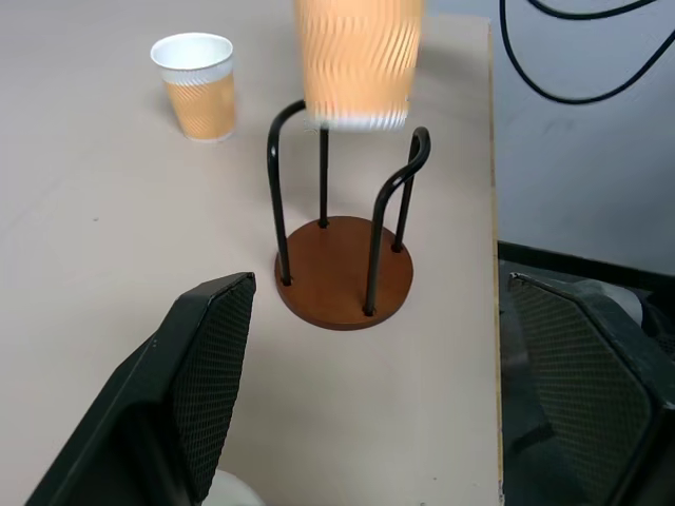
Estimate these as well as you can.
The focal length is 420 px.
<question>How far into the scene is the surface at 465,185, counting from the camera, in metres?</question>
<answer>Approximately 0.387 m.</answer>
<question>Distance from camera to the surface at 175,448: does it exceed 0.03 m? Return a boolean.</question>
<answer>True</answer>
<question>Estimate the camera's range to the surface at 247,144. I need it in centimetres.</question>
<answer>Approximately 42.0 cm.</answer>
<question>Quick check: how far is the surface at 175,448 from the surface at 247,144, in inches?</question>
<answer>Approximately 15.4 in.</answer>
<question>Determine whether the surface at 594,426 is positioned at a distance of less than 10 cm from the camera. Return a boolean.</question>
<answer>True</answer>
